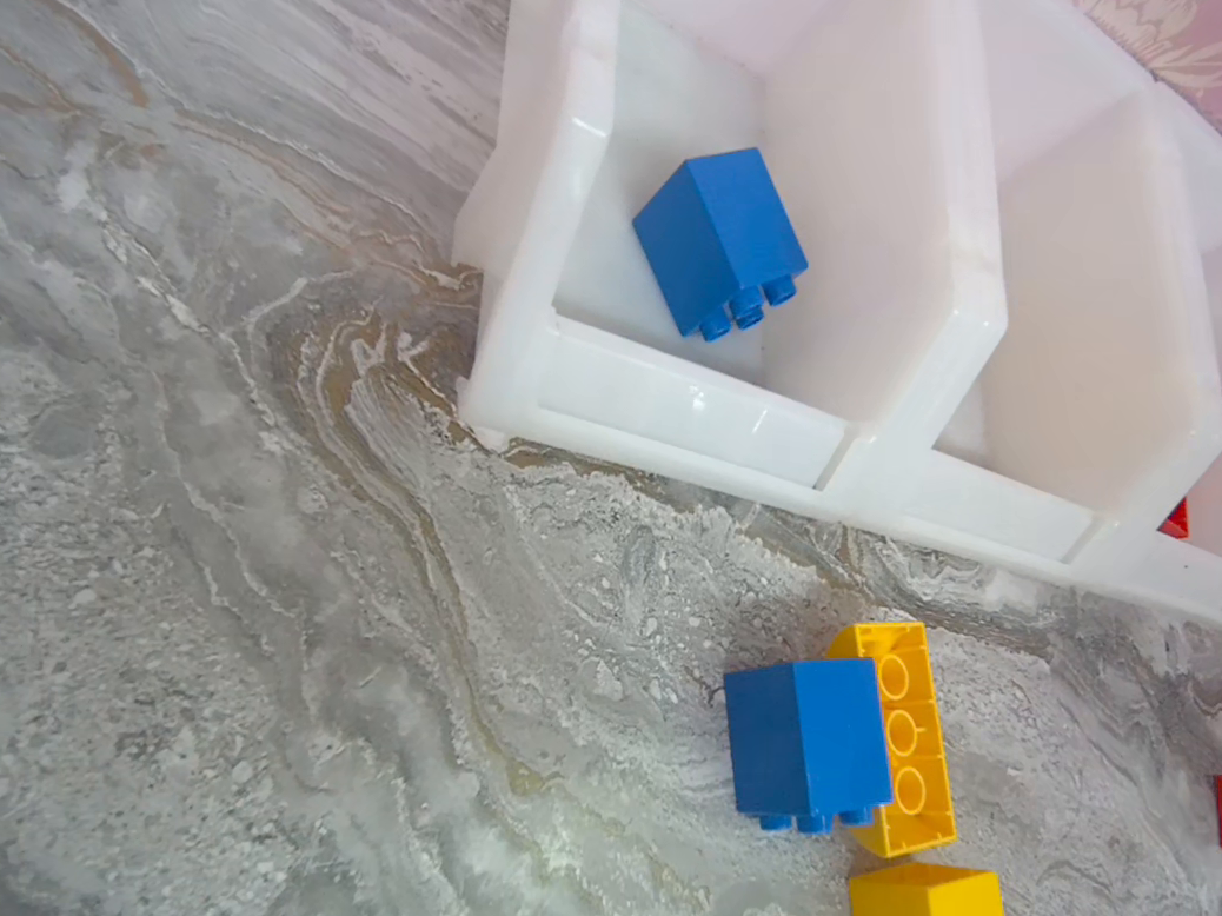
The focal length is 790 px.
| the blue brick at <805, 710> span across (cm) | 4.3 |
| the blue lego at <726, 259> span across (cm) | 4.3 |
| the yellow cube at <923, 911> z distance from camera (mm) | 225 |
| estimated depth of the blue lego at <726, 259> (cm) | 22.8 |
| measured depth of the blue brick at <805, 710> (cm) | 21.3 |
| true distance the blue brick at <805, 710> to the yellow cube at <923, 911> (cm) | 6.7 |
